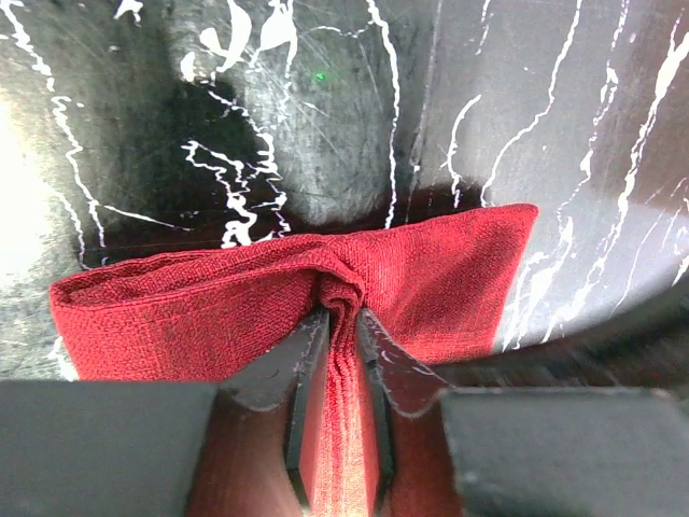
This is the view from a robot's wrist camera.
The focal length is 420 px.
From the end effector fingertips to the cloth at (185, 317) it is 0.05 meters.
